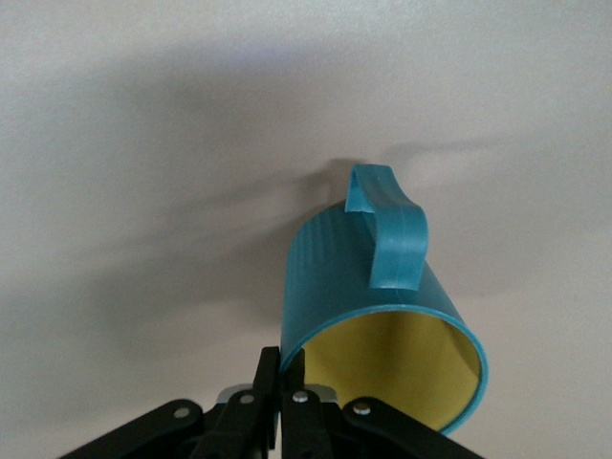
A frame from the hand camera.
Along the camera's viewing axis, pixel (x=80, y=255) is 22.9 cm out.
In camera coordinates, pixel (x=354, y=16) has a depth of 16.9 cm.
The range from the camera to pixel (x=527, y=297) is 25.1 cm.
